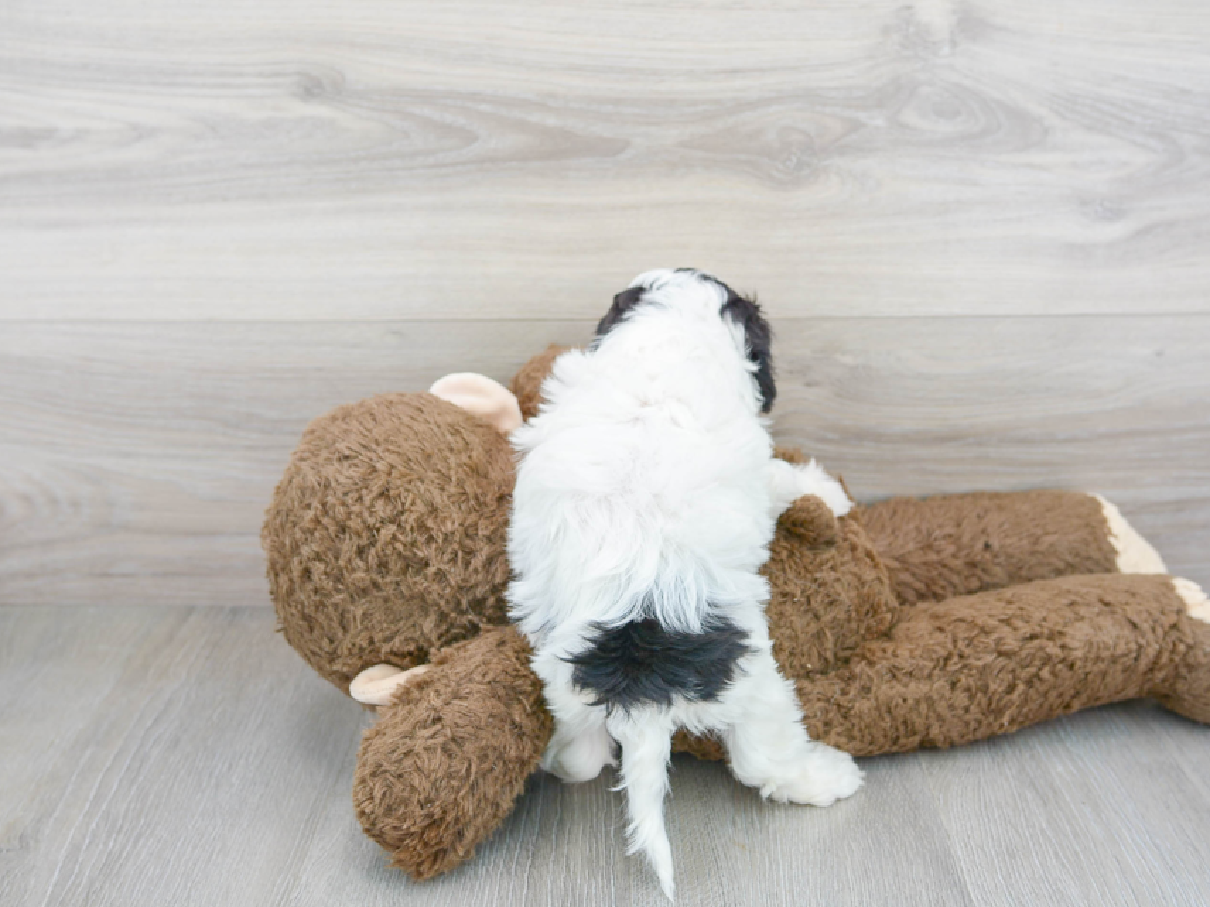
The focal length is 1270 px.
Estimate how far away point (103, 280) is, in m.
0.84
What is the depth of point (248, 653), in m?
0.88
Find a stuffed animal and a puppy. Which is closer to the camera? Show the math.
Stuffed animal: at (836, 616), depth ≈ 73.3 cm
Puppy: at (662, 554), depth ≈ 63.5 cm
Compare the depths: 63.5 < 73.3
Answer: puppy
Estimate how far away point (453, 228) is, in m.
0.82
